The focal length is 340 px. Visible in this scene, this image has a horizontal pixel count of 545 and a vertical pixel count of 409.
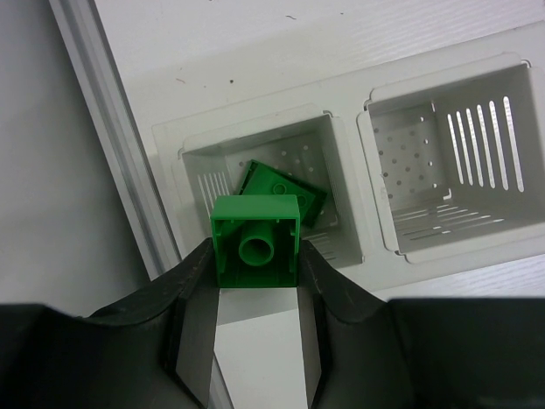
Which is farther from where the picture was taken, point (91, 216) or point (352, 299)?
point (91, 216)

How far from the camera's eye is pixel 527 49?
0.496 ft

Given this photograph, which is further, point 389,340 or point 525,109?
point 525,109

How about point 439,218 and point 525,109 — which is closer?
point 525,109

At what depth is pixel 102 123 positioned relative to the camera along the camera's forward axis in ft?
1.109

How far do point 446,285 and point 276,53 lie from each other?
0.804 ft

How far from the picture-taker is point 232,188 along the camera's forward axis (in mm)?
266

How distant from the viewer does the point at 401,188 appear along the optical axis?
26.6 cm

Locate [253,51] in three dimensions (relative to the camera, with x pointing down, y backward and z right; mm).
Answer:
(-127, -285, -16)

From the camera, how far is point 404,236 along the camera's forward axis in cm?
19.3

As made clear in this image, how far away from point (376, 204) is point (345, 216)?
3.2 cm

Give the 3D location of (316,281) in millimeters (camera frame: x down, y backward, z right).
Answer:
(21, -95, 12)

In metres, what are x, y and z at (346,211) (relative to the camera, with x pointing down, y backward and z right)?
(0.004, -0.179, 0.039)

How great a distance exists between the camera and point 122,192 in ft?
1.120

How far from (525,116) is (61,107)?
402 mm

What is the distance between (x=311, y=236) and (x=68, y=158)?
26.3 cm

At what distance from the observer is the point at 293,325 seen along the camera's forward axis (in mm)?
307

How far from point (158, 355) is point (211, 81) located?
26.2 centimetres

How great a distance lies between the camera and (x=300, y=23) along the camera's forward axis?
28.0cm

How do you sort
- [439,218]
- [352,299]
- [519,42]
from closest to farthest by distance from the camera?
[352,299] → [519,42] → [439,218]

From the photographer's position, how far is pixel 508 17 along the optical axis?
26.9 centimetres

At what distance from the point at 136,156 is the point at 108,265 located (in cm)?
12.8

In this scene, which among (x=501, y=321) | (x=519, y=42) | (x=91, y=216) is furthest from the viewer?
(x=91, y=216)
